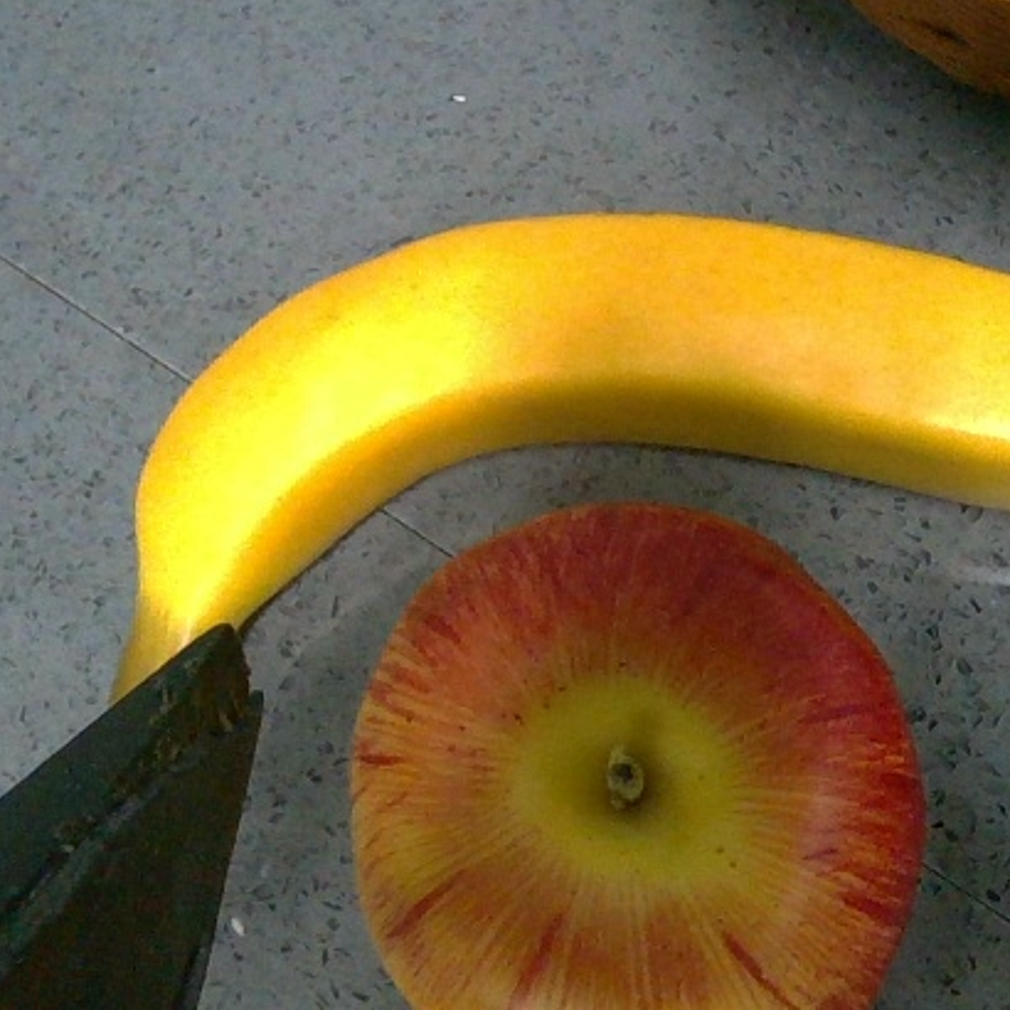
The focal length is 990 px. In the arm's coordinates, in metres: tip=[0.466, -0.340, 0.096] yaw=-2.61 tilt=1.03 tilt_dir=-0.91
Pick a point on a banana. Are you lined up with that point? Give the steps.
Banana: at (703, 355)
Spot straight below the gripper: (643, 654)
Gap right in the image ≈ 0.008 m
Gap up in the image ≈ 0.055 m
Image right, in the arm's axes = (cos(yaw), sin(yaw)) = (cos(-2.61), sin(-2.61)) = (-0.862, -0.507)
Image up, in the arm's axes = (-sin(yaw), cos(yaw)) = (0.507, -0.862)
Move = gap right × image right + gap up × image up = 0.008 × (-0.862, -0.507) + 0.055 × (0.507, -0.862) = (0.021, -0.051) m
New position = tip + move = (0.466, -0.340) + (0.021, -0.051) = (0.487, -0.391) m
Length of the move = √(0.021² + (-0.051)²) = 0.055 m
Lined up (within 0.02 m)? 0.055 ≥ 0.02, so no
